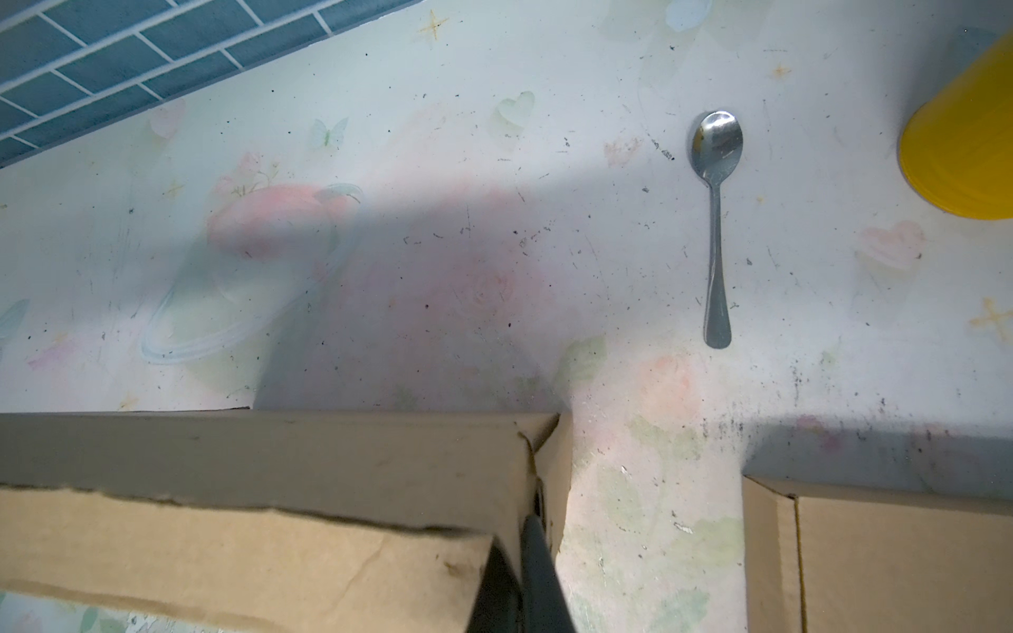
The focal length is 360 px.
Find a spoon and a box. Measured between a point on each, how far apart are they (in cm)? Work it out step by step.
Spoon: pixel (715, 150), depth ~ 26.5 cm
Box: pixel (860, 559), depth ~ 17.3 cm
Difference across the image ~ 23.0 cm
Depth difference = 26.5 - 17.3 = 9.2 cm
Total distance = sqrt(difference across the image**2 + depth difference**2) = sqrt(23.0**2 + 9.2**2) = 24.8 cm
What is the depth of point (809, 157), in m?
0.26
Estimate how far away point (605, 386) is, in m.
0.26
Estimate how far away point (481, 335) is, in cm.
29.1
